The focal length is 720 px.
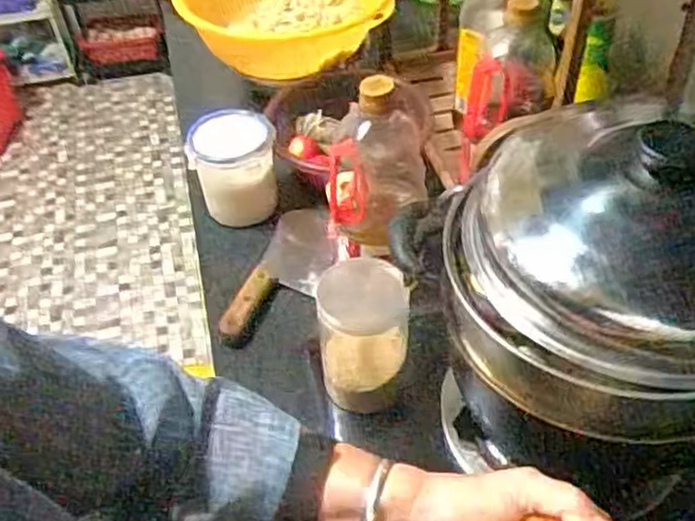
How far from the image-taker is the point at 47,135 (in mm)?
2325

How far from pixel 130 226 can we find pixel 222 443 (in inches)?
67.48

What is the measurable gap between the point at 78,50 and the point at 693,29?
217.6 cm

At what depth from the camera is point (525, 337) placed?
19.64 inches

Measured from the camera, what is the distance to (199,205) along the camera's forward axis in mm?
909

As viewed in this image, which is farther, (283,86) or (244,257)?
(283,86)

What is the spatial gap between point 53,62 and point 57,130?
277 millimetres

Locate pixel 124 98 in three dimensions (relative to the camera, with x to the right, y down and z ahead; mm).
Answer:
(-769, -558, 2488)

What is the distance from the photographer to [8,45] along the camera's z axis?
2.361 meters

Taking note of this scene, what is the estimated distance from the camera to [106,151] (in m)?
2.299

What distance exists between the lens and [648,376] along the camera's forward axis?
0.450 meters

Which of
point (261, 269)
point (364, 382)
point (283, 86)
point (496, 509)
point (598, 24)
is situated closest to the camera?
point (496, 509)

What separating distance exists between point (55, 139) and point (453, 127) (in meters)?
1.675

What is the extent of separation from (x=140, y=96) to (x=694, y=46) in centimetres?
207.1

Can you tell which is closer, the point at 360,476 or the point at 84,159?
the point at 360,476

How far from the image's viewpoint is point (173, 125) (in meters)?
2.362

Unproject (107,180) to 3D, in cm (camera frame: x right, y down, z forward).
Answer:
(-72.7, -24.4, 219.2)

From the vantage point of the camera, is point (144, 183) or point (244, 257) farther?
point (144, 183)

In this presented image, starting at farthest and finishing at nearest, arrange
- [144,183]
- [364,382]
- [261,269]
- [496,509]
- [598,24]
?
[144,183] > [261,269] > [598,24] > [364,382] > [496,509]

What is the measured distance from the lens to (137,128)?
7.738 feet

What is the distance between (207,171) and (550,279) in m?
0.487

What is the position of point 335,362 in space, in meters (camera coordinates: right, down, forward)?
(-0.012, 0.099, 0.701)

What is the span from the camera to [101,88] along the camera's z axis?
97.90 inches
